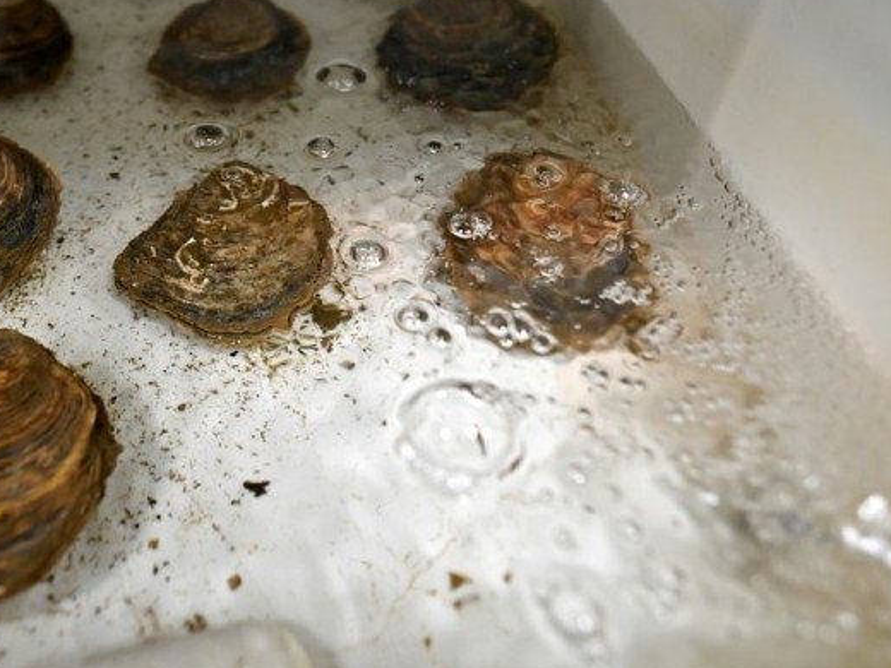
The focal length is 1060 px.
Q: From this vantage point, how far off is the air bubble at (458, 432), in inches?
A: Approximately 12.2 inches.
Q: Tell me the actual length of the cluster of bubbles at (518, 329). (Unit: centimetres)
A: About 2.5 centimetres.
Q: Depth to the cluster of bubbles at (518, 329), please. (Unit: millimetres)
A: It's roughly 329 millimetres from the lens.
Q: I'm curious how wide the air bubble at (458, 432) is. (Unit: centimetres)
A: 3.4 centimetres or so.
